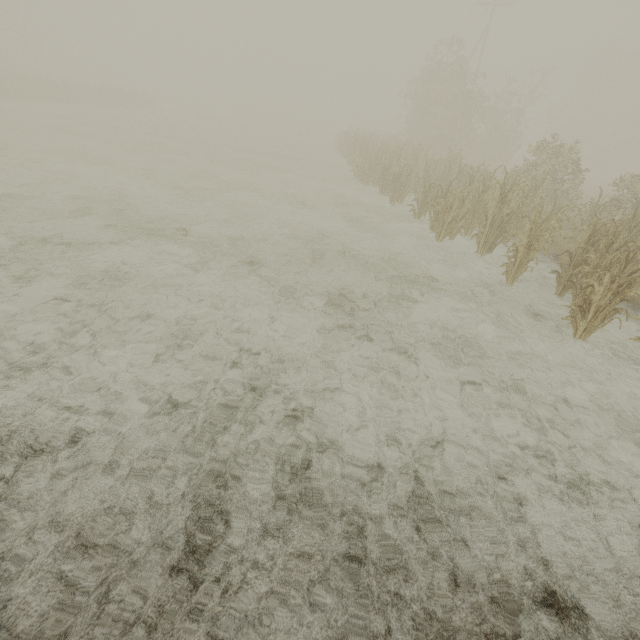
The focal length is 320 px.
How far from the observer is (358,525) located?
2.35 m

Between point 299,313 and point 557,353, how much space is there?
3.90 metres

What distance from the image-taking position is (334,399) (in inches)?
133

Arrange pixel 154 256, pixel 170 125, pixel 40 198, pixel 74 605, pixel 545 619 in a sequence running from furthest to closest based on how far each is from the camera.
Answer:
pixel 170 125 → pixel 40 198 → pixel 154 256 → pixel 545 619 → pixel 74 605

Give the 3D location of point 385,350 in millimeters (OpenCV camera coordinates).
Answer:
(872, 406, 4262)

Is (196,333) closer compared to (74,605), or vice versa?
(74,605)

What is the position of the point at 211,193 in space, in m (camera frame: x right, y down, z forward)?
(-3.45, -4.02, 10.16)

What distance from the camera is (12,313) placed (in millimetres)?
3840

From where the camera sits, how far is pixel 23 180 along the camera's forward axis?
8555 mm

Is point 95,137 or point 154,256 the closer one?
point 154,256

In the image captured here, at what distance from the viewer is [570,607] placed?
2.11 metres

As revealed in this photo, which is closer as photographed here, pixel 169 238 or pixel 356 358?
pixel 356 358

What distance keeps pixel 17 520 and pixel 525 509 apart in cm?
372

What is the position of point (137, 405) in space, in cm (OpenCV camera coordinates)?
(-169, 79, 297)

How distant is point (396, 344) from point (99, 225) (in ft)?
21.1

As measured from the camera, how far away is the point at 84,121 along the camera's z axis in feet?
76.3

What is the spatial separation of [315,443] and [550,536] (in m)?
1.96

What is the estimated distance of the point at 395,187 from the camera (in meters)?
11.4

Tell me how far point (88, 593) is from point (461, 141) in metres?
27.7

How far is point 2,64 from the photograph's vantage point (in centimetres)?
3331

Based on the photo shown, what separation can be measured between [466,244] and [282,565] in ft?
29.7

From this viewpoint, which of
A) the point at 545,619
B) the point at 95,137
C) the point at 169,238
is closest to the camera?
the point at 545,619
